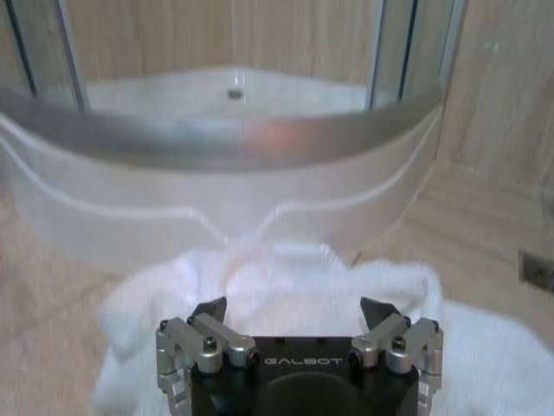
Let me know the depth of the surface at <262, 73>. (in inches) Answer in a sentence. Along the camera's viewing axis, the surface at <262, 73> is 41.9 in out.
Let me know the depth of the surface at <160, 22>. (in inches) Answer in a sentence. Along the camera's viewing axis, the surface at <160, 22> is 38.8 in out.
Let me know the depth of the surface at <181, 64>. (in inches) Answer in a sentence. Along the camera's viewing axis, the surface at <181, 64> is 42.7 in out.
